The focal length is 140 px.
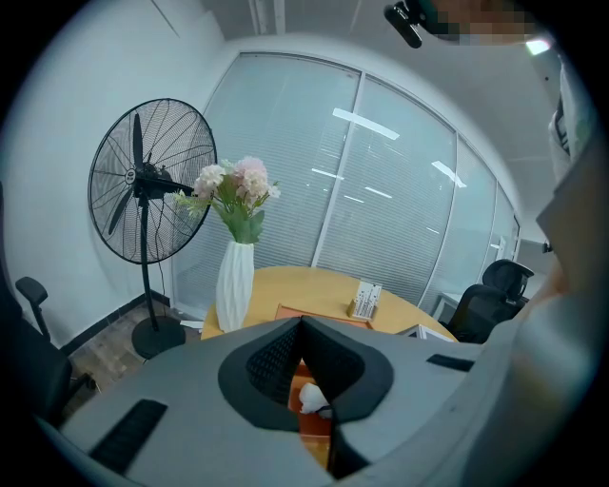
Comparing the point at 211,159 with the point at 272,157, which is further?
the point at 272,157

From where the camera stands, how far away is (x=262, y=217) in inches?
10.08

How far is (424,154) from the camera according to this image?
89.8cm

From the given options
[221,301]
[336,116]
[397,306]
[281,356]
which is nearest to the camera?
[281,356]

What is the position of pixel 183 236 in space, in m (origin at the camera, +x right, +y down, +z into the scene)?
(-0.530, -0.030, 0.514)

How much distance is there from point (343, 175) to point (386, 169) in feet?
1.141

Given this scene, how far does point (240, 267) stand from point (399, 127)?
144.9 centimetres

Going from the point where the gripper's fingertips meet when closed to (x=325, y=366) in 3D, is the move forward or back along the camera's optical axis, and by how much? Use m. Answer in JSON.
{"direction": "back", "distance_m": 0.039}

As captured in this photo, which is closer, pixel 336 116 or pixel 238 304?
pixel 238 304

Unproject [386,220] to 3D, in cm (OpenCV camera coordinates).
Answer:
(60.3, -17.0, 97.5)

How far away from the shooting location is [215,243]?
0.942 m

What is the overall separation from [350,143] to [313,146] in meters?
0.269

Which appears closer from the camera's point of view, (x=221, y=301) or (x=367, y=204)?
(x=221, y=301)

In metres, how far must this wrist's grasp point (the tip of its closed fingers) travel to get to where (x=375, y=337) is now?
0.054

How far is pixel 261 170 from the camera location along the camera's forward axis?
0.221 metres

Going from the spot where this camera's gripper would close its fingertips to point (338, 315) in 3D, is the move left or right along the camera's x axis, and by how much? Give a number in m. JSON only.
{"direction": "right", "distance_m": 0.114}

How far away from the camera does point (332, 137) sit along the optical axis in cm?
85.6

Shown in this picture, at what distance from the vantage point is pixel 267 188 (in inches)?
8.93

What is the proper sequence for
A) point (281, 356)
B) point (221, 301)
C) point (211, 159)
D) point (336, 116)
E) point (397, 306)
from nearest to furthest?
1. point (281, 356)
2. point (221, 301)
3. point (211, 159)
4. point (397, 306)
5. point (336, 116)

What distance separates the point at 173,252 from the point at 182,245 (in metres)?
0.056

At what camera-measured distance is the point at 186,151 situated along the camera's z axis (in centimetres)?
47.4

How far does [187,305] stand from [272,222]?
109.4 cm

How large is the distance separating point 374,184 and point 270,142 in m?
0.777

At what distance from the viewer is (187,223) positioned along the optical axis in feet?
1.686

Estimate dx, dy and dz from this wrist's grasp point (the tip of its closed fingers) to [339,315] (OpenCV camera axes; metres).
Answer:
(0.118, 0.215, 0.383)

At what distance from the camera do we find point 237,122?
80.1cm

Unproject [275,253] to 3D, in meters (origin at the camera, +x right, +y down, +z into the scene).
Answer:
(-0.205, 0.071, 0.973)
